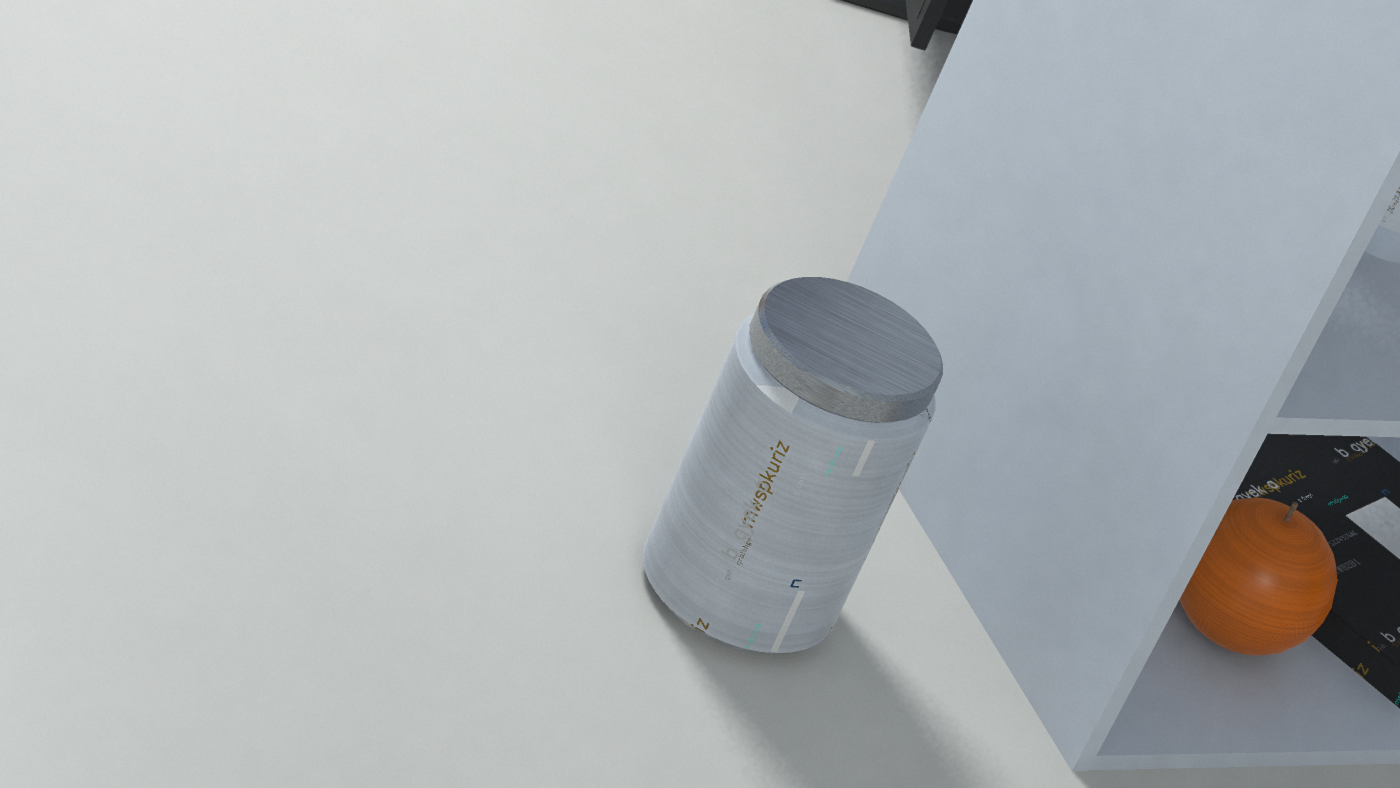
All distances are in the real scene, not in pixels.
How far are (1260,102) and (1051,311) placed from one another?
168 millimetres

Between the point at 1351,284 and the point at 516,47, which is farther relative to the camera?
the point at 516,47

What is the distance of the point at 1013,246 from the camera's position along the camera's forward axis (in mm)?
1862

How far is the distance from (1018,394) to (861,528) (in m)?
0.127

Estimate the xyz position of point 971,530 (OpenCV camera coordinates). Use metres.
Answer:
(0.122, 0.061, 1.885)

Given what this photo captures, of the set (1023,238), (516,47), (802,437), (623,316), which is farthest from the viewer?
(516,47)

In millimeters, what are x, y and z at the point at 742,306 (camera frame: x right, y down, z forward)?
(20, -42, 2016)

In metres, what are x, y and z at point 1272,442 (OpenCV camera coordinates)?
(0.277, 0.023, 2.034)

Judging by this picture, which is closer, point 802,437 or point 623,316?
point 802,437

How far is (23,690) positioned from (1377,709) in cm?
64.0

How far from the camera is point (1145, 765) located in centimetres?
183.0

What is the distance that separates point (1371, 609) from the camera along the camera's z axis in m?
1.946

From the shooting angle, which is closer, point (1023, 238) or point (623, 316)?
point (1023, 238)

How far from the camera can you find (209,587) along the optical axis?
1.710m

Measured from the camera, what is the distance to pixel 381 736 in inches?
65.86

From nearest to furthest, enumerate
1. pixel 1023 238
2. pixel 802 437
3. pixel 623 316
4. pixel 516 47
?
pixel 802 437
pixel 1023 238
pixel 623 316
pixel 516 47

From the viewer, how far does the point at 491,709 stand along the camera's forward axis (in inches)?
67.32

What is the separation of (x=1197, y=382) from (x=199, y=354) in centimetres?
43.4

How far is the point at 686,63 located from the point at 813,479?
0.493 metres

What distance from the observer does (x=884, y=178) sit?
7.085 feet

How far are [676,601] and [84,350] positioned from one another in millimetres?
276

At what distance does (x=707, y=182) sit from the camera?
2096 mm

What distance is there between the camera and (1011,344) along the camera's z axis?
1.861 meters
